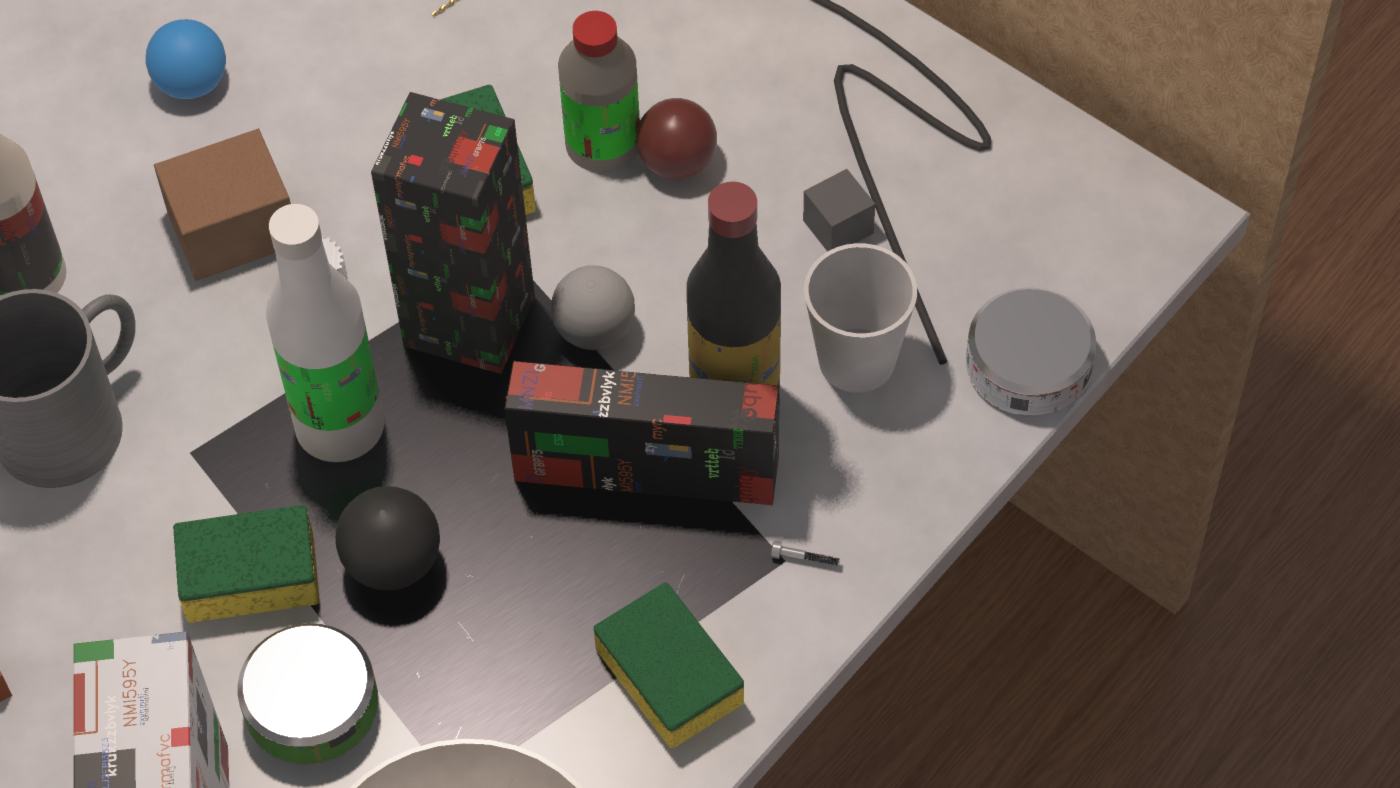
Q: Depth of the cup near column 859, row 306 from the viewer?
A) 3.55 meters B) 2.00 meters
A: B)
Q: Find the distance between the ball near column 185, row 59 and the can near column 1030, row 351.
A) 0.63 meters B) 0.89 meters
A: A)
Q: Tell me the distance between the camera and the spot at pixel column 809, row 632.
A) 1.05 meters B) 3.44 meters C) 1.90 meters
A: C)
